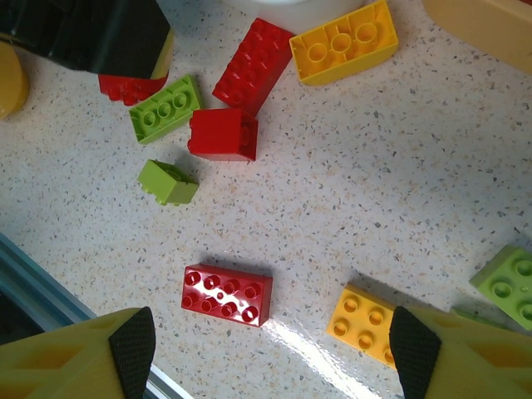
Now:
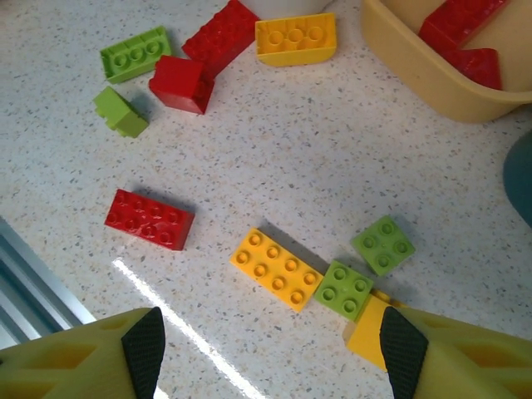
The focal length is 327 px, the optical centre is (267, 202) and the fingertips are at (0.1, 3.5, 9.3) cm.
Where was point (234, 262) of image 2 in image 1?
[332, 333]
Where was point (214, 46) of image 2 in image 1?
[248, 82]
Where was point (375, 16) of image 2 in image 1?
out of view
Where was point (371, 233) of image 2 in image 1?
[500, 274]
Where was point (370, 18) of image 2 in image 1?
out of view
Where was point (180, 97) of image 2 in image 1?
[225, 154]
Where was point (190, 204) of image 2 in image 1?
[265, 266]
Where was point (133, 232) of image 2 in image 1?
[213, 313]
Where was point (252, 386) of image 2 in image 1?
out of view
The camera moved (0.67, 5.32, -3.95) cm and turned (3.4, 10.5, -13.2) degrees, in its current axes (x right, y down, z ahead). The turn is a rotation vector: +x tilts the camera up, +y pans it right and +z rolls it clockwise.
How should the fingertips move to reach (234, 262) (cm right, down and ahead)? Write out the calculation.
Match in image 1: (332, 333)
Lens distortion: small
With the camera's turn undone = (332, 333) rotated by (-3.4, -10.5, 13.2) degrees = (238, 359)
Disparity in y = 359 - 262 = 97 px
Pixels from centre = 359 - 202 = 157 px
Depth = (focal length * move down - pixels from centre * move ahead) / disparity = (327 * 5.32 - 157 * (-3.95)) / 97 = (1739.64 - (-620.15)) / 97 = 2359.79 / 97 = 24.3 cm
Right of the camera = (x - centre x) * depth / focal length = (234 - 267) * 24.3 / 327 = -2.5 cm
Down from the camera = (y - centre y) * depth / focal length = (262 - 202) * 24.3 / 327 = 4.5 cm
Offset = (right, down, depth) - fingertips = (-2.5, 4.5, 24.3) - (0.1, 3.5, 9.3) = (-2.6, 1.0, 15.0) cm
If I closed now, would that point be between the fingertips? no
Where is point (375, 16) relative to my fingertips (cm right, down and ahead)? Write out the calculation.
Match in image 1: out of view, so can't triangulate
Estimated depth: about 21.6 cm
Right of the camera: about 7.2 cm
Down from the camera: about -12.5 cm
Offset = (right, down, depth) - fingertips = (7.2, -12.5, 21.6) - (0.1, 3.5, 9.3) = (7.1, -16.0, 12.3) cm
If I closed now, would that point be between the fingertips? no
